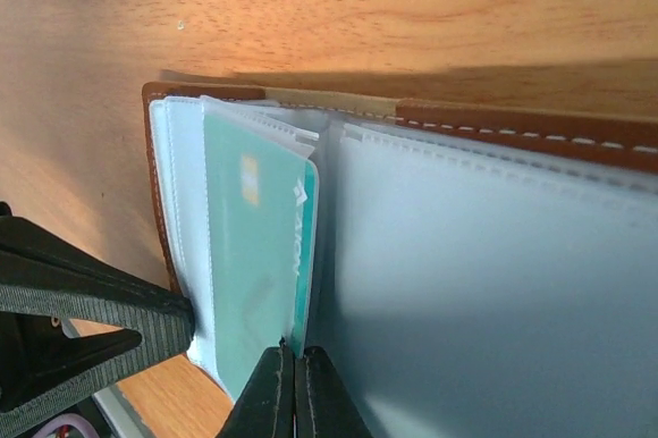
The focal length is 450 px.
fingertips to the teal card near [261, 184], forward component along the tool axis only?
1.9 centimetres.

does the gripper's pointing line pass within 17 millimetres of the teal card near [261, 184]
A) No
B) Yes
A

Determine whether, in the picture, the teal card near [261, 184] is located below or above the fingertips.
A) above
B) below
A

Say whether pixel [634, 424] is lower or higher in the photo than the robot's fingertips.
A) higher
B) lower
B

